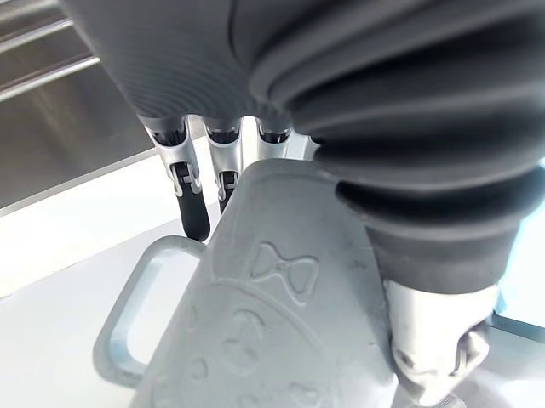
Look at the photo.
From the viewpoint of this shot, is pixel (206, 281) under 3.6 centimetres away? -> no
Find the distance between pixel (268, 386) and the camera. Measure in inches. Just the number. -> 2.7
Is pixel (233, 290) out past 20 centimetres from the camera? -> no
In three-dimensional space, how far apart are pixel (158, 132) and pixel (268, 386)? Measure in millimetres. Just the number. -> 108
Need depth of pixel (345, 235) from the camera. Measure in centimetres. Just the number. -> 7.9
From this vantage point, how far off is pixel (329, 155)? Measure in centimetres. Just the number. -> 6.4
